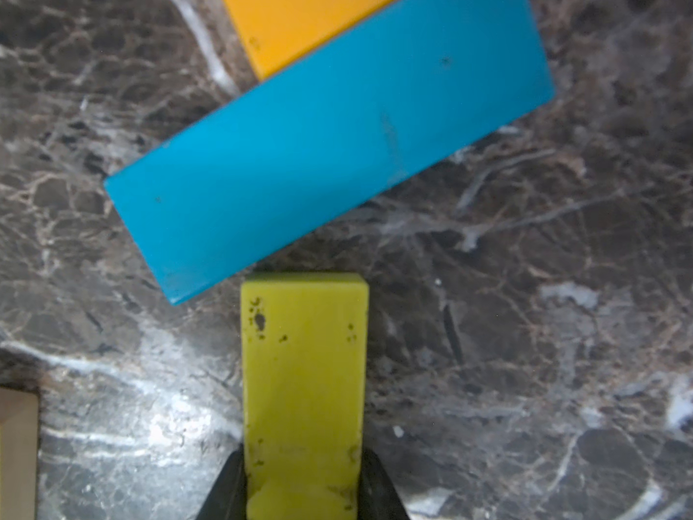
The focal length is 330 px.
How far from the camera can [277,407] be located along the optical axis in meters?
0.073

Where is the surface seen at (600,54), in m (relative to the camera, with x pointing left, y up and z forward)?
(-0.058, 0.045, 0.090)

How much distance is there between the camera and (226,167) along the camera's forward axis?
6.7 centimetres

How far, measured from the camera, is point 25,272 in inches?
2.96

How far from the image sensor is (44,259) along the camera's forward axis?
75 millimetres

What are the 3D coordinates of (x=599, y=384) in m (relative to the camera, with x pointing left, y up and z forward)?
(-0.070, -0.033, 0.102)

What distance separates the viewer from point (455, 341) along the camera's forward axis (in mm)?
95

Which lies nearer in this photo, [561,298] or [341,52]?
[341,52]

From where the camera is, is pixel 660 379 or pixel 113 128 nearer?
pixel 113 128

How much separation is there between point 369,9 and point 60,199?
0.083 m

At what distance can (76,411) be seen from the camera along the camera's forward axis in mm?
81

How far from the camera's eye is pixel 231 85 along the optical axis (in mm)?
78

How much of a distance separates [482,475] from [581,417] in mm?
32

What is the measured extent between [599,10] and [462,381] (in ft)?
0.292

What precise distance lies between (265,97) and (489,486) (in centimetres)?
11.6

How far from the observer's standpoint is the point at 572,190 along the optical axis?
93 mm

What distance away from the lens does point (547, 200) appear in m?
0.093

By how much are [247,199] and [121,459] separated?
0.268ft

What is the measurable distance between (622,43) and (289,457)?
0.392 feet

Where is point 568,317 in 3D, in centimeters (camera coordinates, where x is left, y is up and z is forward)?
(-5.9, -1.5, 9.8)

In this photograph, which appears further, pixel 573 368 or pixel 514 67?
pixel 573 368
